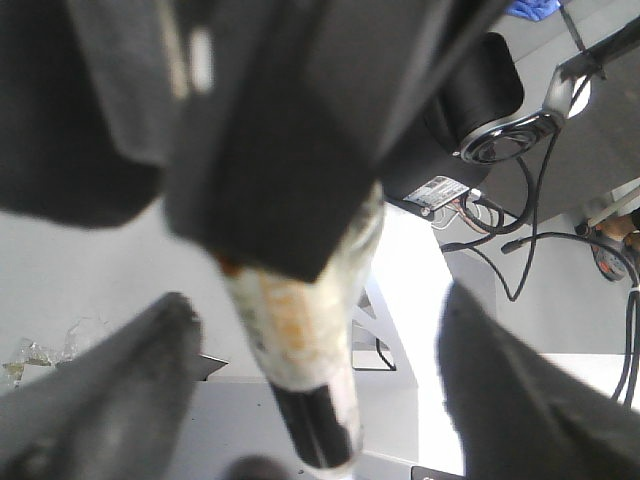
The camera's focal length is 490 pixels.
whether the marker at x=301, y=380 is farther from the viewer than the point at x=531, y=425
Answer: yes
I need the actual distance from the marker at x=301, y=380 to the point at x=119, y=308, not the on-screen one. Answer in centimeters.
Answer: 103.3
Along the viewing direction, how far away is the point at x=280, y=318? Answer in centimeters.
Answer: 8.8
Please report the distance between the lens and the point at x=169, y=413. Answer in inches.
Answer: 3.9
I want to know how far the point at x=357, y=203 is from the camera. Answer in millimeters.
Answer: 71
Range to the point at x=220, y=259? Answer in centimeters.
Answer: 7.2
